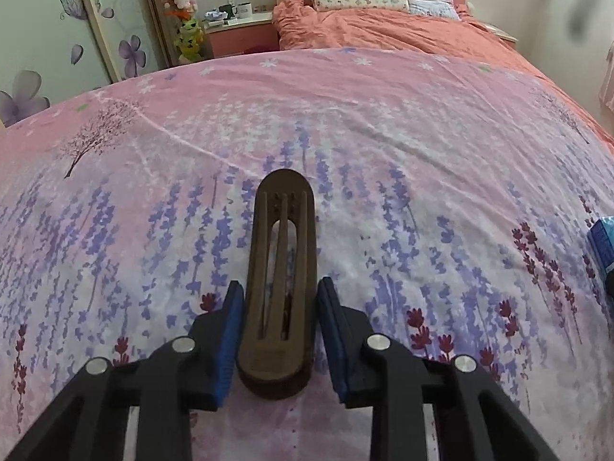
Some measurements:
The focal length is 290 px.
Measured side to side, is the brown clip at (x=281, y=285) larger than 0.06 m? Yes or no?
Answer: No
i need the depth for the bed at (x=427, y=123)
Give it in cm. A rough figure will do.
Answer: 21 cm
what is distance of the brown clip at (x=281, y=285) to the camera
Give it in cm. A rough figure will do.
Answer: 12 cm
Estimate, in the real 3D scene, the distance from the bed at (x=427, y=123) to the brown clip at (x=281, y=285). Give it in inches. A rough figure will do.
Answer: 7 in
